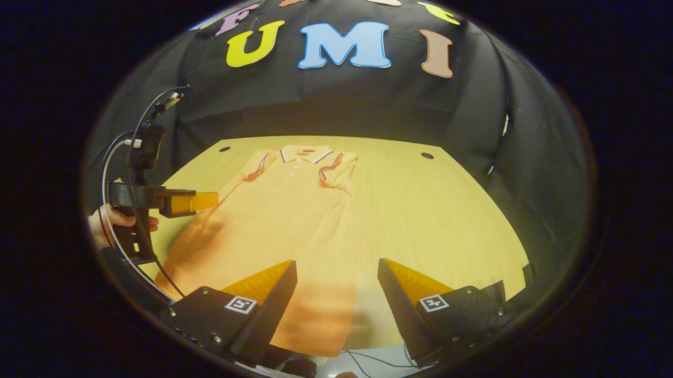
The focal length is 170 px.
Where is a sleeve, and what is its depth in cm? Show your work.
Location: (335, 172)
Opposite edges: (319, 170), (351, 173)
Span in the image = sqrt((351 - 319)^2 + (173 - 170)^2) = 32 px
Physical span: about 8.1 cm
Distance from the camera = focal length * physical span / span in the image = 170 * 8.1 / 32 = 43.0 cm
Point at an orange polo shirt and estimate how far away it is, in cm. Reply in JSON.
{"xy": [281, 219], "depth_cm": 30.4}
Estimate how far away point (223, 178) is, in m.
0.41
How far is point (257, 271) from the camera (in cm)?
21.2
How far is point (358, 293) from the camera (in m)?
0.20
